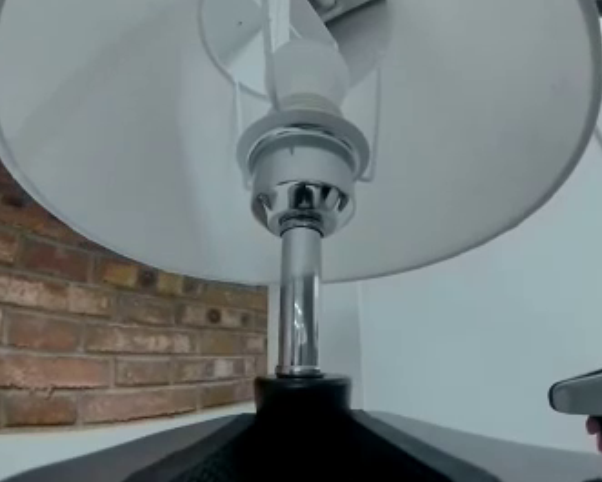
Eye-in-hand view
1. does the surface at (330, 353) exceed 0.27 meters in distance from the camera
yep
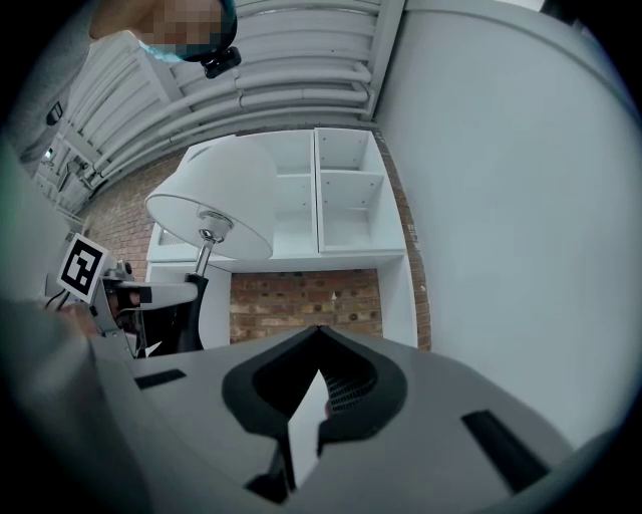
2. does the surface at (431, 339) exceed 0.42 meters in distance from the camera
yep
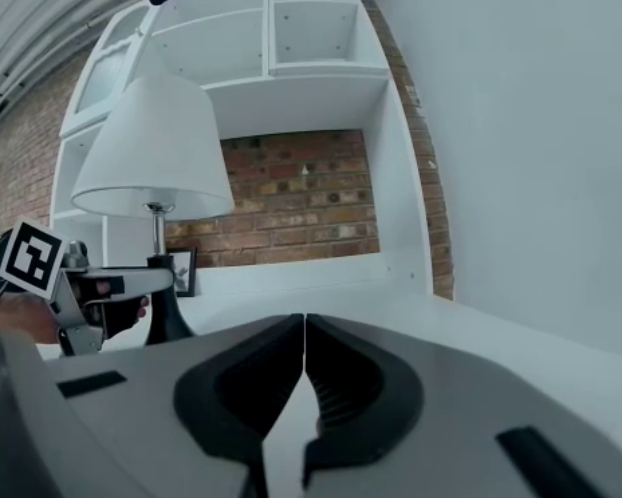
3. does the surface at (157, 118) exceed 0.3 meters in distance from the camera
nope
